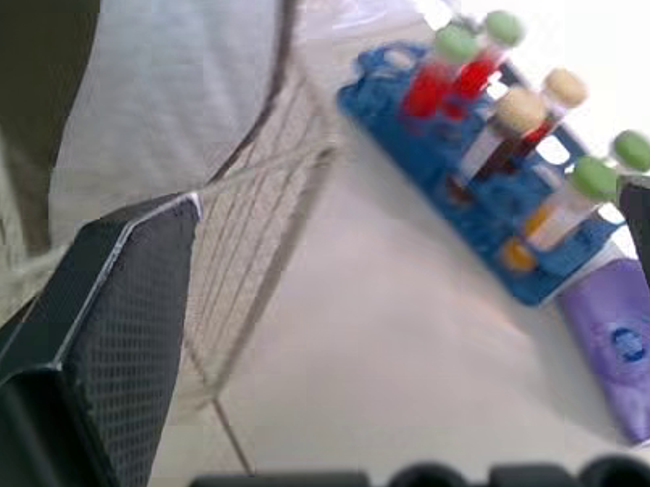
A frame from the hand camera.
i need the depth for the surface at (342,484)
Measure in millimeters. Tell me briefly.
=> The estimated depth of the surface at (342,484) from the camera is 49 millimeters.
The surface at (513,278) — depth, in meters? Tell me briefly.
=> In camera coordinates, the surface at (513,278) has a depth of 0.484 meters.
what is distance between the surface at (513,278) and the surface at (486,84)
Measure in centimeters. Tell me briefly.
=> Measured point to point, the surface at (513,278) and the surface at (486,84) are 15.4 centimeters apart.
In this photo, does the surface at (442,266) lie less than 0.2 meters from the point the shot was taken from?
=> Nope
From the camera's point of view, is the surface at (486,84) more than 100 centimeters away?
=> Nope
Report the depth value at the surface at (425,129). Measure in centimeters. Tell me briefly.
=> The surface at (425,129) is at a depth of 49.5 centimeters.
